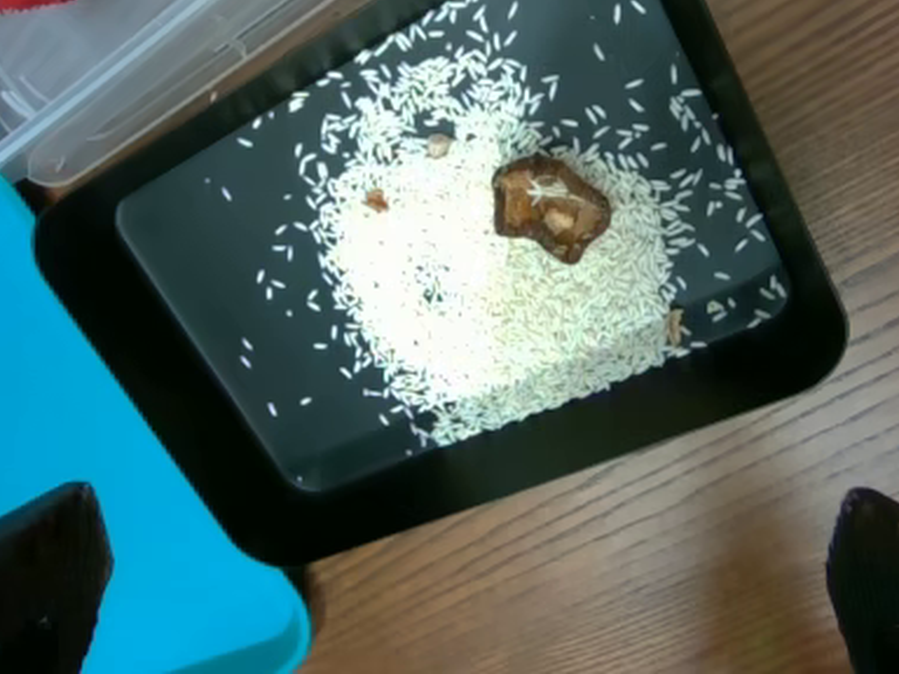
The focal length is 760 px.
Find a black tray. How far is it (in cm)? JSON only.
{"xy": [296, 518], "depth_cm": 35.9}
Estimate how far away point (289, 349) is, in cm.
34.4
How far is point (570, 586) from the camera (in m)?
0.365
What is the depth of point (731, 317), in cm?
30.0
